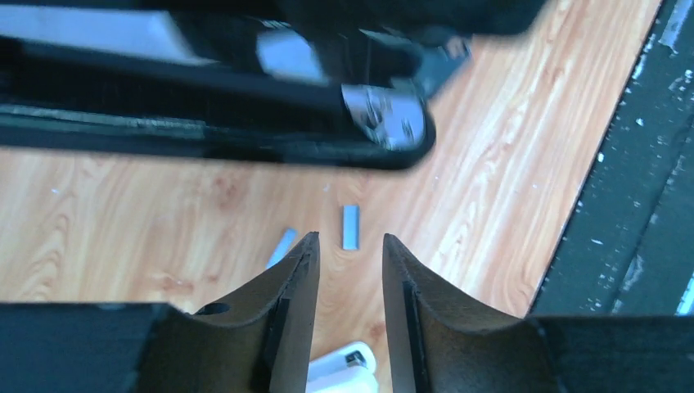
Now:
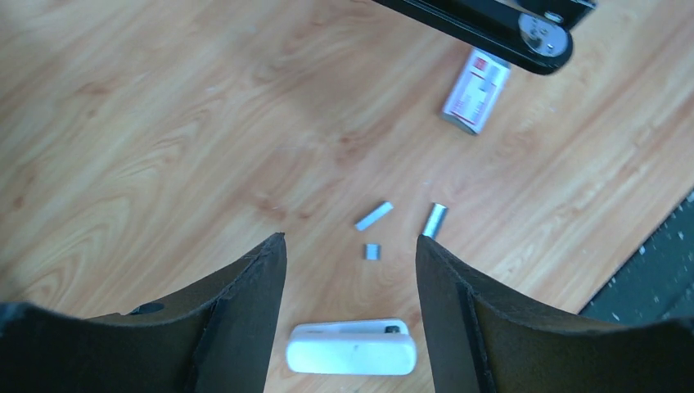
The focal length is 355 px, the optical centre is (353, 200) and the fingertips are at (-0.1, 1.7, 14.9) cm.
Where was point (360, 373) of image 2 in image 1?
out of view
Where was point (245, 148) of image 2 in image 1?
[120, 235]
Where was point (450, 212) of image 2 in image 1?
[365, 208]
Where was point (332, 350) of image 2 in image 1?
out of view
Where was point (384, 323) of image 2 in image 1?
[342, 353]
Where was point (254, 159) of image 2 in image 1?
[135, 242]
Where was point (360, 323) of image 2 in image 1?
[319, 361]
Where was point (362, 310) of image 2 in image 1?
[317, 347]
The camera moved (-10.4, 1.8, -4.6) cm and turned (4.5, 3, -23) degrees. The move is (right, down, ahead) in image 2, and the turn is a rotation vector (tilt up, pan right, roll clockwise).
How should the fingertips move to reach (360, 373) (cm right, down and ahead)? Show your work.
Same point in image 1: out of view, so can't triangulate
Depth ≈ 27.7 cm
Right of the camera ≈ 0.6 cm
Down from the camera ≈ 13.7 cm
Offset = (right, down, depth) − fingertips = (0.6, 13.7, 27.7) − (-0.1, 1.7, 14.9) = (0.7, 12.0, 12.8) cm
Would the fingertips close on that exact spot? no
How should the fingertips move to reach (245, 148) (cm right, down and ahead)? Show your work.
Same point in image 1: (120, 235)
Lens distortion: small
With the camera's turn undone = (120, 235) rotated by (-4.5, -3, 23) degrees = (92, 163)
Disparity in x = 92 − 245 = -153 px
Pixels from centre = 92 − 353 = -261 px
Depth = (focal length × move right − pixels from centre × move ahead) / disparity = (355 × (-10.4) − (-261) × (-4.6)) / (-153) = (-3692 − 1200.6) / (-153) = -4892.6 / (-153) = 32.0 cm
Right of the camera = (x − centre x) × depth / focal length = (245 − 353) × 32.0 / 355 = -9.7 cm
Down from the camera = (y − centre y) × depth / focal length = (148 − 200) × 32.0 / 355 = -4.7 cm
Offset = (right, down, depth) − fingertips = (-9.7, -4.7, 32.0) − (-0.1, 1.7, 14.9) = (-9.6, -6.4, 17.1) cm
Would the fingertips close on that exact spot? no
